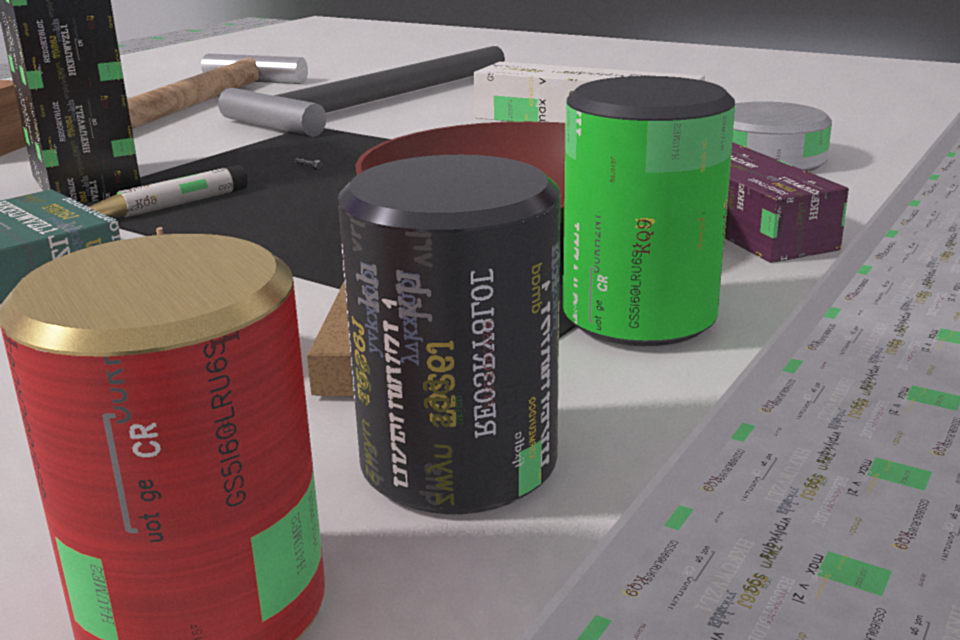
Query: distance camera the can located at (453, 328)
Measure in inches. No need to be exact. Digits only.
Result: 13
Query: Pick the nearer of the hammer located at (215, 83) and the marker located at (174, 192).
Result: marker
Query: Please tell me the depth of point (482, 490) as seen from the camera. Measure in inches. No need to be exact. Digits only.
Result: 14
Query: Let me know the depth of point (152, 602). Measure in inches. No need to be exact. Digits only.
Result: 10
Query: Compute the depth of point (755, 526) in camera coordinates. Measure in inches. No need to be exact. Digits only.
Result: 59
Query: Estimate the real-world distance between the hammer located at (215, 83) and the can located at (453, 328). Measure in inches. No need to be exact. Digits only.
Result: 29
